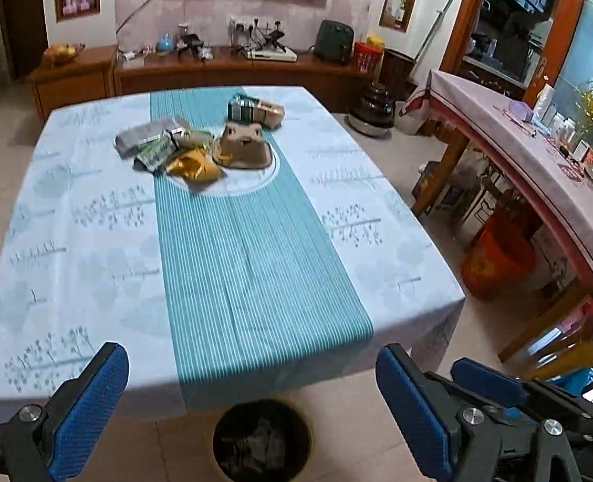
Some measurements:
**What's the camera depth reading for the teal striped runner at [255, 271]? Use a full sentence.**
Measured from the camera, the teal striped runner at [255, 271] is 38.8 cm away.

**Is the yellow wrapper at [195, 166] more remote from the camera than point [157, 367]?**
Yes.

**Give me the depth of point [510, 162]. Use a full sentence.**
As far as I can tell, point [510, 162] is 92.7 cm from the camera.

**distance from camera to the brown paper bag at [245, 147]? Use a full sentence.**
The distance between the lens and the brown paper bag at [245, 147] is 50.7 cm.

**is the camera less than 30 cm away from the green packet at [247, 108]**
No.

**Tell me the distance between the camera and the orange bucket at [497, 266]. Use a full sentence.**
The z-distance from the camera to the orange bucket at [497, 266] is 121.0 cm.

